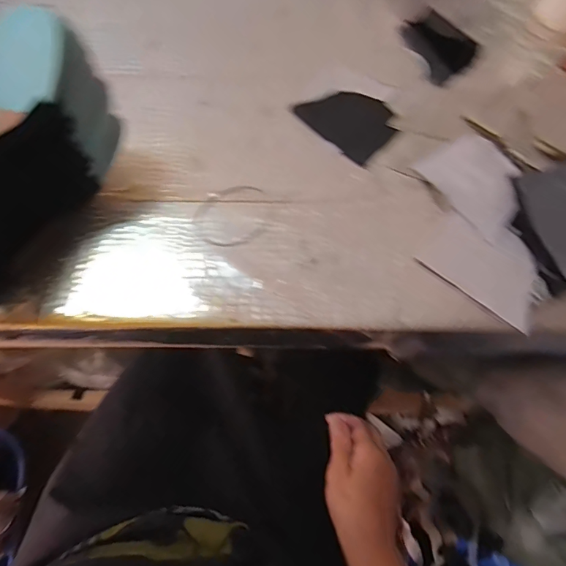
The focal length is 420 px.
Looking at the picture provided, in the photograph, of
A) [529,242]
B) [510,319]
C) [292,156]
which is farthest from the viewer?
[292,156]

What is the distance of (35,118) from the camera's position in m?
0.371

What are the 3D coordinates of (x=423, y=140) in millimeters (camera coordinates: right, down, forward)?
(159, -163, 474)

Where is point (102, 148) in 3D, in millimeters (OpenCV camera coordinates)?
(-183, -137, 422)

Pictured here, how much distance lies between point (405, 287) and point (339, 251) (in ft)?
0.244

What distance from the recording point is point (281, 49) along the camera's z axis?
1.925ft

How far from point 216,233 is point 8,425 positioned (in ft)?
3.052

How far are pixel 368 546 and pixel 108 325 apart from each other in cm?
31.4

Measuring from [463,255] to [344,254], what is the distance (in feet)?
0.397

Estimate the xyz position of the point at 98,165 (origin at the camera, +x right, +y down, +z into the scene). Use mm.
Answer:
(-190, -121, 429)

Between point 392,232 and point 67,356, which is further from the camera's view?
point 67,356

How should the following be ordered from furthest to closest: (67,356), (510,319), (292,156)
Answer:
(67,356) → (292,156) → (510,319)

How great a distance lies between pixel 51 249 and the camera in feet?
1.445

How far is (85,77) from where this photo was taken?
38.9cm

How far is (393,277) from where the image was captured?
41.4 cm

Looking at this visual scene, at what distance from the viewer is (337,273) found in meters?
0.417

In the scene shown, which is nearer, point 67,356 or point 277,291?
point 277,291

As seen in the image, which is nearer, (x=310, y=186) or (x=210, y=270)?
(x=210, y=270)

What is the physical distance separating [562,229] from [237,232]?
1.022 ft

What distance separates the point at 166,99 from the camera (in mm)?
519

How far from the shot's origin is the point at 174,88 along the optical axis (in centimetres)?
52.9

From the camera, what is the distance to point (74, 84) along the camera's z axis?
1.265 ft

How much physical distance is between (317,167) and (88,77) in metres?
0.244
